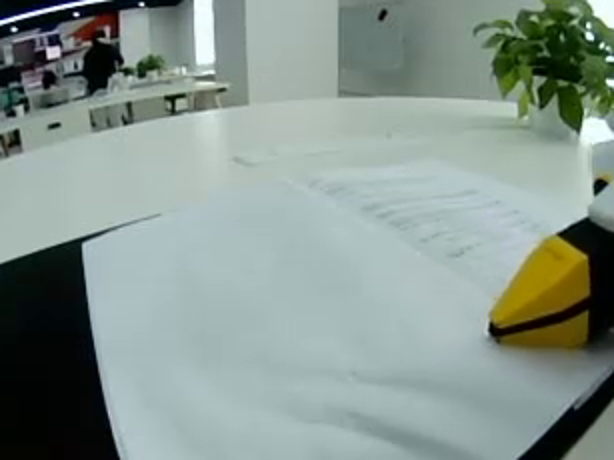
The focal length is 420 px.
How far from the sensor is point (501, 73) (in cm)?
87.0

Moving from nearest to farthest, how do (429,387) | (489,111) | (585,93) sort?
(429,387) < (585,93) < (489,111)

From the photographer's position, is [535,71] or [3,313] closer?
[3,313]

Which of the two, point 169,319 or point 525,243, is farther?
point 525,243

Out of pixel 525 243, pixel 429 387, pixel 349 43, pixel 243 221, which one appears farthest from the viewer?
pixel 349 43

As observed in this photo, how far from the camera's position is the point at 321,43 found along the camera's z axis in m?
2.895

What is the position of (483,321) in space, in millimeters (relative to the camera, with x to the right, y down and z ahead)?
(84, 41, 184)

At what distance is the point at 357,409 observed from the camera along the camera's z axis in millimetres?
143

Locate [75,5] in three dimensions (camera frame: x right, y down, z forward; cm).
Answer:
(-364.2, -379.6, 533.4)

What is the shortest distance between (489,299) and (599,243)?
6.8cm

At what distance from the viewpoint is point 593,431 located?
0.416 ft

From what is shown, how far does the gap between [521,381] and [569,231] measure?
71mm

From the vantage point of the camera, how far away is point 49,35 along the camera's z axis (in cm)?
391.9

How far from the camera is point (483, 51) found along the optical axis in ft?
8.490

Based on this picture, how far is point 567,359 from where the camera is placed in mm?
155

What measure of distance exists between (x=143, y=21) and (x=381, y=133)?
7.027 m

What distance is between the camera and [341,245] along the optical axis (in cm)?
26.1

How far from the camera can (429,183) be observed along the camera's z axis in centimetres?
37.7

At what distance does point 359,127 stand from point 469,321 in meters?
0.568

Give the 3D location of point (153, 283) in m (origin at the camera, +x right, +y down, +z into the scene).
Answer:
(-0.091, 0.029, 0.236)

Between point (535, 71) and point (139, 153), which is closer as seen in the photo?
point (139, 153)

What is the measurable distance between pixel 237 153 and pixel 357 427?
457 millimetres

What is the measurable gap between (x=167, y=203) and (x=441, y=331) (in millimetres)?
281
